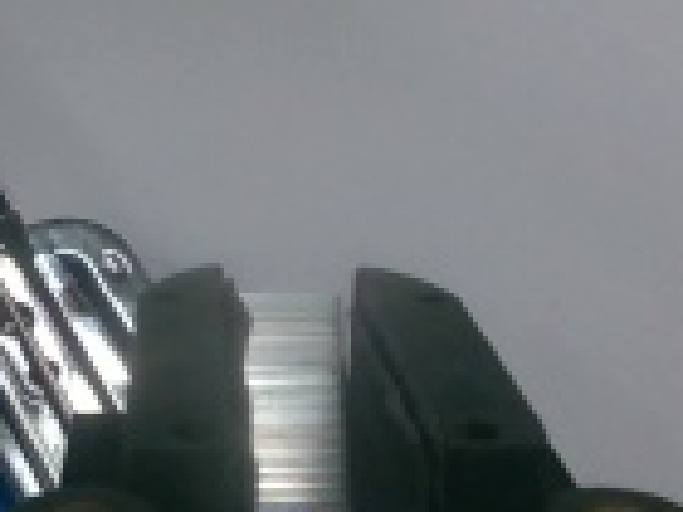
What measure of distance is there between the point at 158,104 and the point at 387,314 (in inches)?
6.24

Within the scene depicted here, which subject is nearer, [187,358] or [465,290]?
[187,358]

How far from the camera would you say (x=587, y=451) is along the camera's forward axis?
19.4cm

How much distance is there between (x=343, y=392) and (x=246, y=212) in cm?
13.1

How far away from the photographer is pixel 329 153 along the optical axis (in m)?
0.234

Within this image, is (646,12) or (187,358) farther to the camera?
(646,12)

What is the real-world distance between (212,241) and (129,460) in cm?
14.4

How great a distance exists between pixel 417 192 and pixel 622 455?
0.068 m

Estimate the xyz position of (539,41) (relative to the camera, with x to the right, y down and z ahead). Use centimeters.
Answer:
(4.5, -5.0, 26.0)

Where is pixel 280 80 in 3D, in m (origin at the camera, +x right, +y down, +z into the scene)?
(-0.015, -0.040, 0.247)

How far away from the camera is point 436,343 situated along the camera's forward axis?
0.090 metres

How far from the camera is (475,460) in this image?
0.075 metres

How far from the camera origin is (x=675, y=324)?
0.212 meters

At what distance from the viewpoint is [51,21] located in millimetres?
255

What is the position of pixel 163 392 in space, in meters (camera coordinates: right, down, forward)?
(-0.014, 0.011, 0.082)

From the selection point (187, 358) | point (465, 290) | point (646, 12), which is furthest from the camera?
point (646, 12)

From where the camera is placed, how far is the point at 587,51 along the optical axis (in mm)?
258

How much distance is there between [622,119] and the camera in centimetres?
24.5

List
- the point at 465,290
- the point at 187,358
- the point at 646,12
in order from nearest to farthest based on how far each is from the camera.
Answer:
the point at 187,358 → the point at 465,290 → the point at 646,12

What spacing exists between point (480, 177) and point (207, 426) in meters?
0.162

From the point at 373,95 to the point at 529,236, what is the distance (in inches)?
1.98

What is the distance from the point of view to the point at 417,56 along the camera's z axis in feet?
0.835
